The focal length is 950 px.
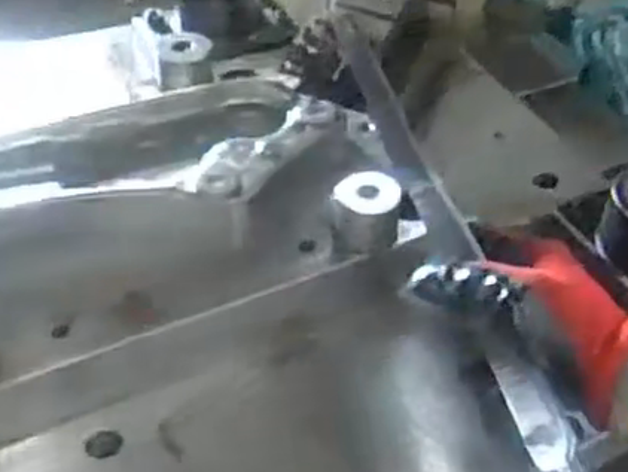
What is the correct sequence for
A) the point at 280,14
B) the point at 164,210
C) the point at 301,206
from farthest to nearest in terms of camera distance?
the point at 280,14 > the point at 301,206 > the point at 164,210

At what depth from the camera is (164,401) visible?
0.585m

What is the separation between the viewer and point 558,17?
230.4 centimetres

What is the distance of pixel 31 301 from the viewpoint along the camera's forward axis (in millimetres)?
553

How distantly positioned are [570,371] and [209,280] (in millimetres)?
238

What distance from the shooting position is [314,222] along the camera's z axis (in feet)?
2.086

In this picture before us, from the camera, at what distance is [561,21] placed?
2300 millimetres

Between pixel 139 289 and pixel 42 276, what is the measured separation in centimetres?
5.3

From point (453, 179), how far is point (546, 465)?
1.138 feet

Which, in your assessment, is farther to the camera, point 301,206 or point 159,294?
point 301,206

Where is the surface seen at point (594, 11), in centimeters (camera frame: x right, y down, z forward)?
(65.7, -52.5, 220.8)

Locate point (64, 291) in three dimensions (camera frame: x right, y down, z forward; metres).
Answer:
(-0.139, 0.032, 0.553)

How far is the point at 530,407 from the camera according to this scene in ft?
1.506

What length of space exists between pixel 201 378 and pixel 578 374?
0.241 m

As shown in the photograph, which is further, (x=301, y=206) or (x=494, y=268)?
(x=301, y=206)

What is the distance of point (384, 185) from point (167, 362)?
0.171 metres

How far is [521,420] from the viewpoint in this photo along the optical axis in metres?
0.460

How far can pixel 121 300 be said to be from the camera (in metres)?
0.564

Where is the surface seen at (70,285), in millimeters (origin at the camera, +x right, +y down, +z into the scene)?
(-135, 29, 554)

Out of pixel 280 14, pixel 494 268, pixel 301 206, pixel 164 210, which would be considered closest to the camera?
pixel 494 268

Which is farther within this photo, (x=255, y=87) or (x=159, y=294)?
(x=255, y=87)

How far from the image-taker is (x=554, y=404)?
0.456 m

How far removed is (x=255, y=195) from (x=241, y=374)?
114mm
